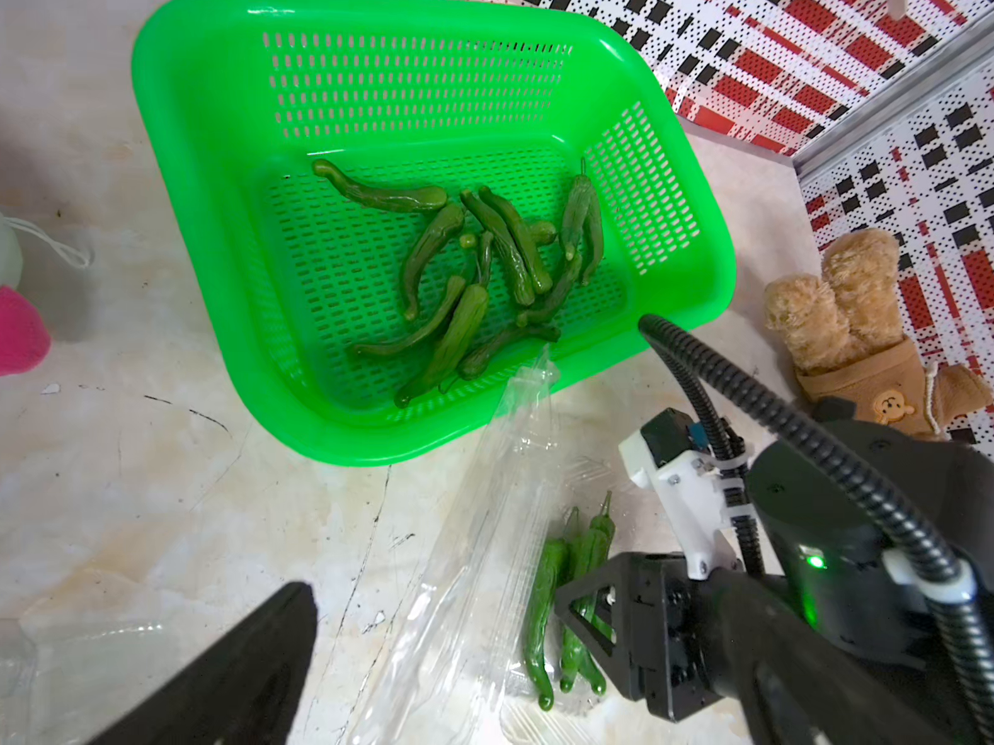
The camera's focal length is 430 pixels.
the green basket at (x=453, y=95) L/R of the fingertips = left
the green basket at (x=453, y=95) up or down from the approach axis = up
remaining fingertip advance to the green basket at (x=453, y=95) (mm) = 347
